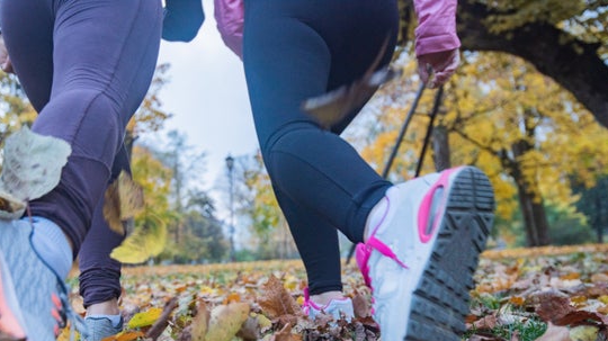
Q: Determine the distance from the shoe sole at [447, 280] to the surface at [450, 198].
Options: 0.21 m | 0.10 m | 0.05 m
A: 0.10 m
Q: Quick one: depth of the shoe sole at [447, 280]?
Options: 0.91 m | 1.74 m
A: 0.91 m
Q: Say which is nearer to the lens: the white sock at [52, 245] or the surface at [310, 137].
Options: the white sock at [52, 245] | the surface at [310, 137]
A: the white sock at [52, 245]
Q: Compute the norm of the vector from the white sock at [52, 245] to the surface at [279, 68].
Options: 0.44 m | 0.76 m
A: 0.44 m
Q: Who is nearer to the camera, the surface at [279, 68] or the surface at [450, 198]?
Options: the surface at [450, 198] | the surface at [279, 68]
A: the surface at [450, 198]
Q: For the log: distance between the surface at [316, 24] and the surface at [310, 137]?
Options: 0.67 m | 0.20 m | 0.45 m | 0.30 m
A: 0.20 m
